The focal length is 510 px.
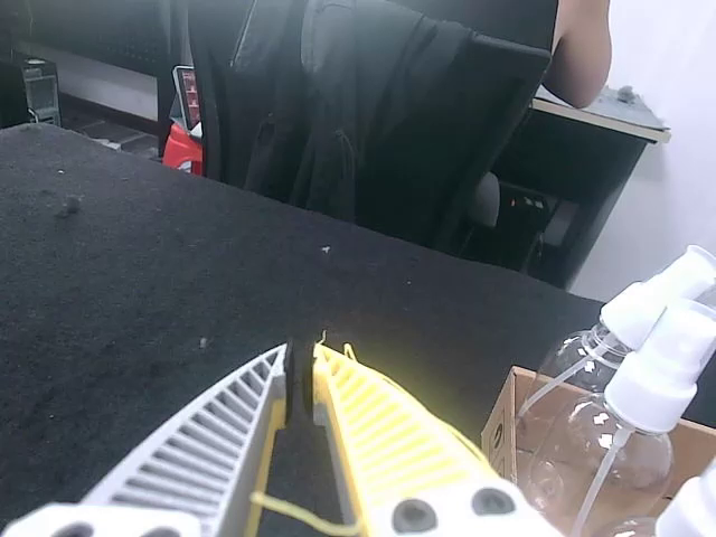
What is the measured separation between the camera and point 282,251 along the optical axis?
49.1cm

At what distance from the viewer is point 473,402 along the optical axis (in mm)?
371

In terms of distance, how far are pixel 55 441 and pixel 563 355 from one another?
0.273 meters

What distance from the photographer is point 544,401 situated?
0.248 meters

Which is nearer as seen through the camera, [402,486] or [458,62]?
[402,486]

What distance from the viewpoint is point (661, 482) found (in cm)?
19.8

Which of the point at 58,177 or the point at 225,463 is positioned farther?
the point at 58,177

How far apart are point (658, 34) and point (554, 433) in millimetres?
1446

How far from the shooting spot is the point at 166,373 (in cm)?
33.9

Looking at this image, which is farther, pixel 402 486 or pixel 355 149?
pixel 355 149

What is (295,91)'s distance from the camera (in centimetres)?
66.3

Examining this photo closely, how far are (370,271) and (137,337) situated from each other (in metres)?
0.221

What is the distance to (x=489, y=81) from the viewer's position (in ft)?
2.006

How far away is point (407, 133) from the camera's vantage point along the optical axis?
2.135 ft

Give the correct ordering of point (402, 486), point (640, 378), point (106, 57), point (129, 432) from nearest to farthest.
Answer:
point (402, 486), point (640, 378), point (129, 432), point (106, 57)

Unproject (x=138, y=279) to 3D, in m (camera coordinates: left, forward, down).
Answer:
(0.167, 0.415, 0.015)

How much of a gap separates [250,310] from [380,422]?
0.320 meters

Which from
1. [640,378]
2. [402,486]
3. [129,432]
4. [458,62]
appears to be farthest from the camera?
[458,62]

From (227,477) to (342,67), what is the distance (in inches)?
23.59

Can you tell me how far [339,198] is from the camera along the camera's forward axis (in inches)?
27.38

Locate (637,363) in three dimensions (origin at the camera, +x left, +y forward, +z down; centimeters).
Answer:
(-10.5, 18.3, 3.7)

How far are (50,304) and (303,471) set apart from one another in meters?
0.220

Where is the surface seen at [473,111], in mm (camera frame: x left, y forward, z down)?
(-162, 632, -186)
